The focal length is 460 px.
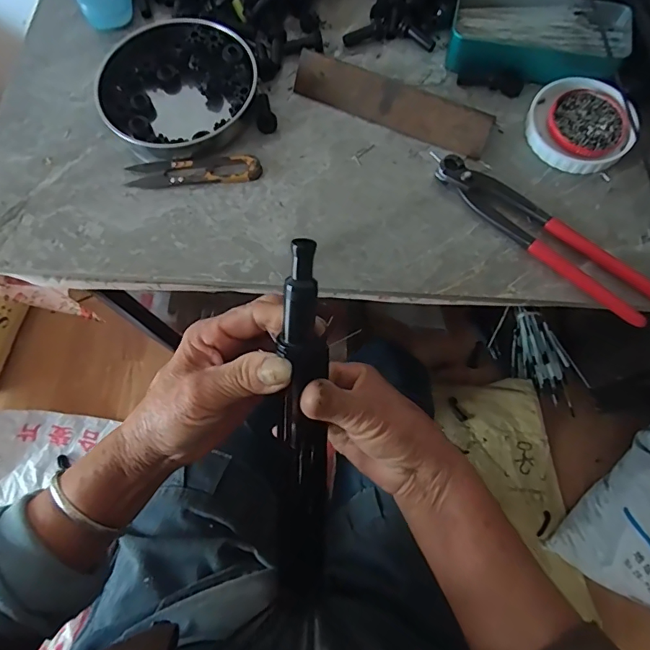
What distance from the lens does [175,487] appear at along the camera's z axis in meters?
0.473

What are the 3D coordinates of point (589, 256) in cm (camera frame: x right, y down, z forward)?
(21.3, -5.5, 36.8)

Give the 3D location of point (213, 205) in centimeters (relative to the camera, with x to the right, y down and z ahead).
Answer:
(-9.6, -10.3, 40.5)

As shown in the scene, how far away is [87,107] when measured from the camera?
456 millimetres

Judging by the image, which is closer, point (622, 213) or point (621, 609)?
point (622, 213)

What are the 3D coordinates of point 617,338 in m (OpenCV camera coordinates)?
(0.564, 0.026, 0.879)

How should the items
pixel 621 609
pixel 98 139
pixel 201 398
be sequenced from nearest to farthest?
pixel 201 398, pixel 98 139, pixel 621 609

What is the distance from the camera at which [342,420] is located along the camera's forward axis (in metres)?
0.287

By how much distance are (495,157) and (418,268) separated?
13.1 centimetres

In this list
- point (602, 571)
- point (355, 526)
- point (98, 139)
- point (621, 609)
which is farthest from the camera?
point (621, 609)

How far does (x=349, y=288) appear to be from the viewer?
37.3 centimetres

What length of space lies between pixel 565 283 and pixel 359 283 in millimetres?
165

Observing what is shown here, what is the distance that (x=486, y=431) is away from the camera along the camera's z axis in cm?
108.9

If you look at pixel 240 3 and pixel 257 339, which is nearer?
pixel 257 339

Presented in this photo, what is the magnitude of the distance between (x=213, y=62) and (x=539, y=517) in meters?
1.076

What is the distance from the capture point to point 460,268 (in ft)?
1.225

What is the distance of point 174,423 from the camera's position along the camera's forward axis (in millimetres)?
271

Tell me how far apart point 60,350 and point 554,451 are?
1.283m

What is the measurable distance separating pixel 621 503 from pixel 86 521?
3.320 feet

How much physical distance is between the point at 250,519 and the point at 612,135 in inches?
19.22

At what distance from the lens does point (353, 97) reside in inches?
16.63

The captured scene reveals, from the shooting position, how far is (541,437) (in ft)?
3.528
